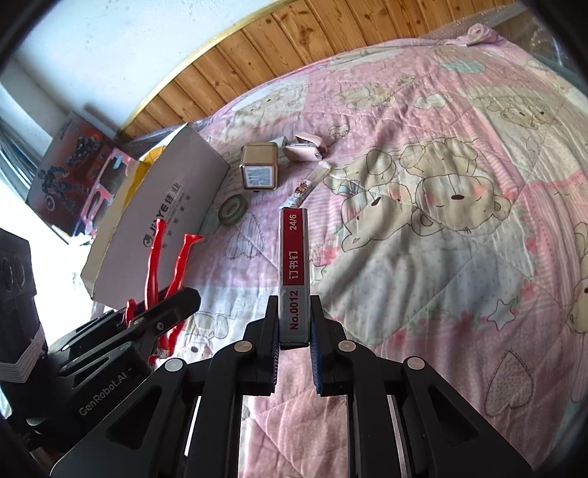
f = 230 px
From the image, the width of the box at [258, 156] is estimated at 4.5 cm.
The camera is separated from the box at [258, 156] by 27.1 cm.
